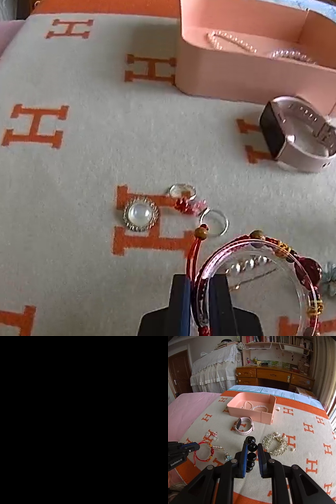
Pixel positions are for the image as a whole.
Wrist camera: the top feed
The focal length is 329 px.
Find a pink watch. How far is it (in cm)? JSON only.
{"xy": [302, 135], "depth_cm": 24.9}
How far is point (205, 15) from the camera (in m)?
0.307
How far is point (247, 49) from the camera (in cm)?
30.4
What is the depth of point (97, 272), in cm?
16.6
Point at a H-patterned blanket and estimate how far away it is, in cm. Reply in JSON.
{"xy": [67, 193], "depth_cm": 18.8}
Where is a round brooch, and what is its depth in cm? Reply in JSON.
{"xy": [140, 215], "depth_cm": 18.5}
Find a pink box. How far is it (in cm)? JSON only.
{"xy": [206, 66], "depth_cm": 22.9}
